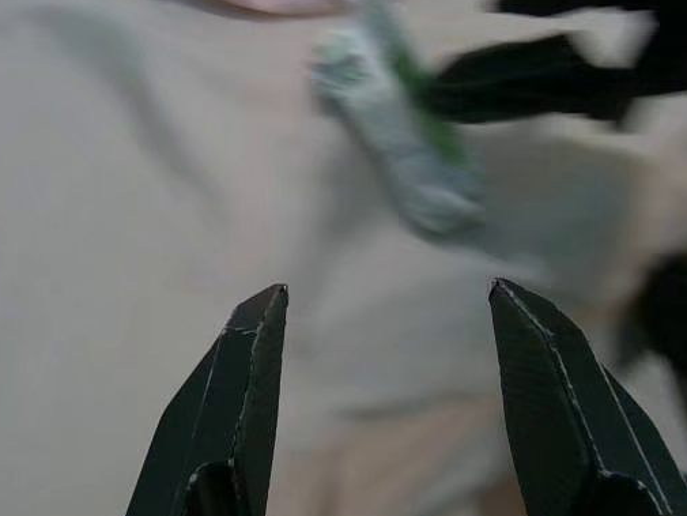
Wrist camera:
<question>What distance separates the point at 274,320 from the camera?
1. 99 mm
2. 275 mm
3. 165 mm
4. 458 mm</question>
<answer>1.</answer>
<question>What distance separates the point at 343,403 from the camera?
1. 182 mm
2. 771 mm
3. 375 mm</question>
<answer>1.</answer>
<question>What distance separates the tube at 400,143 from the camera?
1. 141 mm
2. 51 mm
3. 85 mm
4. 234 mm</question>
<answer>4.</answer>
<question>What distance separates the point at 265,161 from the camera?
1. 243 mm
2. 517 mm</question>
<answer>1.</answer>
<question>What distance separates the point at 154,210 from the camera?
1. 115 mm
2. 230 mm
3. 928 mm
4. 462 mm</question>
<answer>2.</answer>
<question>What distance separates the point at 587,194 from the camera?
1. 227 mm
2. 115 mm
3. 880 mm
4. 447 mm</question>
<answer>1.</answer>
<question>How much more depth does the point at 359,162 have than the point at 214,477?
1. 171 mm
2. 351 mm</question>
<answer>1.</answer>
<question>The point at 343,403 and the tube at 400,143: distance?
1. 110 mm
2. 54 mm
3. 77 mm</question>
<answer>1.</answer>
